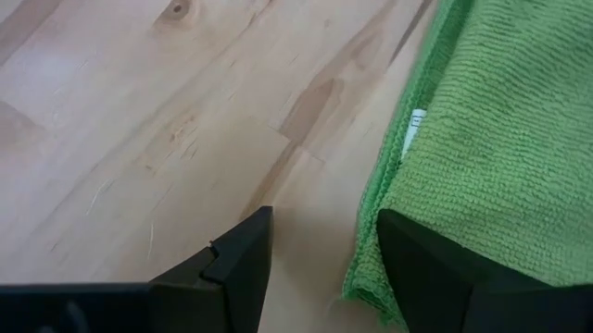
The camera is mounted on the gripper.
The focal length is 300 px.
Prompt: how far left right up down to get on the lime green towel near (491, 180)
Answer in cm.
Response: right by 5.1 centimetres / up by 2.0 centimetres

